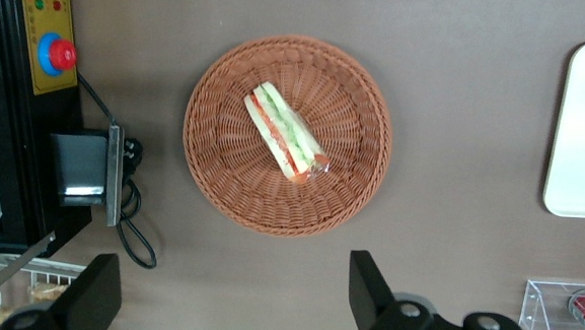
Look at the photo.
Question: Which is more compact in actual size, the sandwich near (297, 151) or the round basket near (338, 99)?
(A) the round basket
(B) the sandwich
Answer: (B)

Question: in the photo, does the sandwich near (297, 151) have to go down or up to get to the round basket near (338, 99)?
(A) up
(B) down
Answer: (A)

